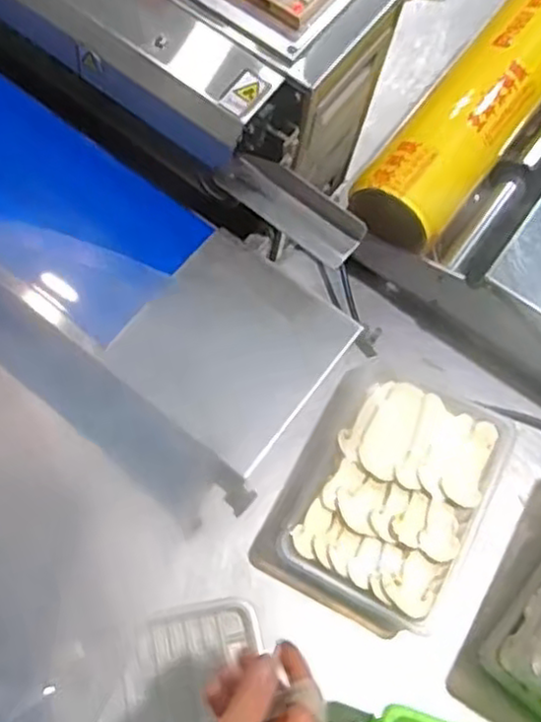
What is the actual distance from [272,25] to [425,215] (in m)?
0.238

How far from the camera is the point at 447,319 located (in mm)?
740

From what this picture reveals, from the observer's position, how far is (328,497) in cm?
59.7

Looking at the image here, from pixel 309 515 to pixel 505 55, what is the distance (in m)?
0.487

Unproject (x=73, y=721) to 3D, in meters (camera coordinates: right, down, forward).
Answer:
(-0.167, 0.304, 0.569)

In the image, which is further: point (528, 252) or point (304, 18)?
point (528, 252)

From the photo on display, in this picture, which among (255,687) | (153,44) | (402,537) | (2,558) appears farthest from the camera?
(2,558)

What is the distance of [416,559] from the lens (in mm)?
582

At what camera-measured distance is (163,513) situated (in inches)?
25.58

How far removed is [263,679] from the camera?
0.431 meters

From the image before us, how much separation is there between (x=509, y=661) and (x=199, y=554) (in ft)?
0.907

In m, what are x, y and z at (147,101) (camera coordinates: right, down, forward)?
(-0.092, -0.191, 0.509)

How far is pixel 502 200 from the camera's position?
0.707 m

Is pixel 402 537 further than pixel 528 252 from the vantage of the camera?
No

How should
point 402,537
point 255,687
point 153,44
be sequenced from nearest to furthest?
point 255,687 → point 153,44 → point 402,537

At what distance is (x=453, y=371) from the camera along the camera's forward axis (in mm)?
725

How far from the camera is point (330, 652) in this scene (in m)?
0.649

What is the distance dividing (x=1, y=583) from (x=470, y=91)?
25.49 inches

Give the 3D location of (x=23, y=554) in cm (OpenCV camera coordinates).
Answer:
(-23.9, 18.7, 64.8)

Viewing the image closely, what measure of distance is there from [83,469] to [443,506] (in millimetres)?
341

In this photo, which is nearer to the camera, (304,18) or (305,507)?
(304,18)

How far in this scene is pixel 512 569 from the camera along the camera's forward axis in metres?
0.650

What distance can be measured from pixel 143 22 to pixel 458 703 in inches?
24.00
